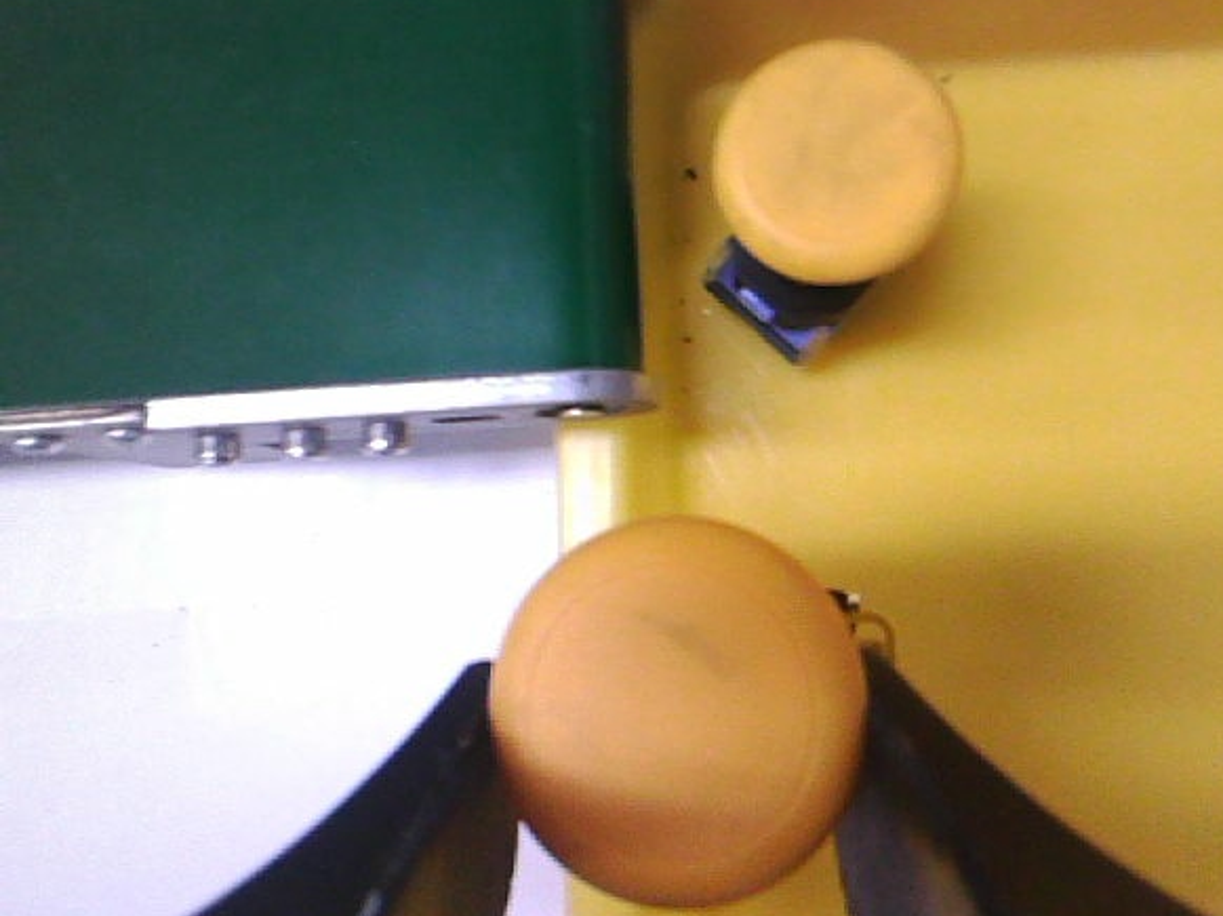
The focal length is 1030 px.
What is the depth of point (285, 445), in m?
0.18
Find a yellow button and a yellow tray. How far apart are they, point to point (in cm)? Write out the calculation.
Yellow button: at (834, 171), depth ≈ 16.0 cm
Yellow tray: at (1064, 447), depth ≈ 22.8 cm
Difference in the image plane ≈ 7.4 cm
Depth difference = 22.8 − 16.0 = 6.8 cm
Total distance = √(difference in the image plane² + depth difference²) = √(7.4² + 6.8²) = 10.0 cm
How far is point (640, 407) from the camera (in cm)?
18.0
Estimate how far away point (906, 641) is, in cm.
22.6
